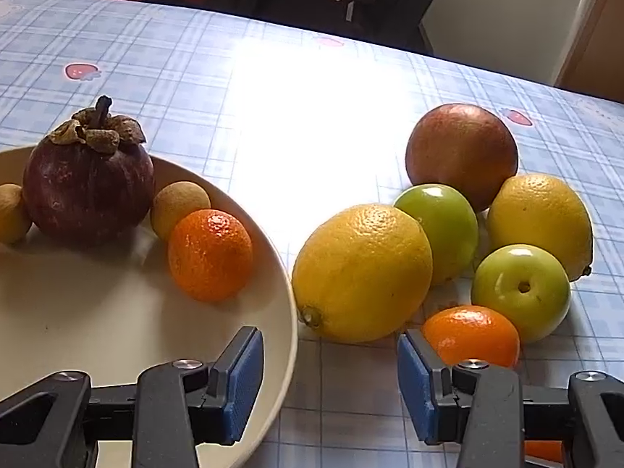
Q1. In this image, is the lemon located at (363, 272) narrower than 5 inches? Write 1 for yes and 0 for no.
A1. 1

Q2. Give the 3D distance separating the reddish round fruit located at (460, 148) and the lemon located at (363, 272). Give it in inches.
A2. About 4.7 inches.

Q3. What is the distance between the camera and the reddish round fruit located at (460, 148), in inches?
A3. About 11.5 inches.

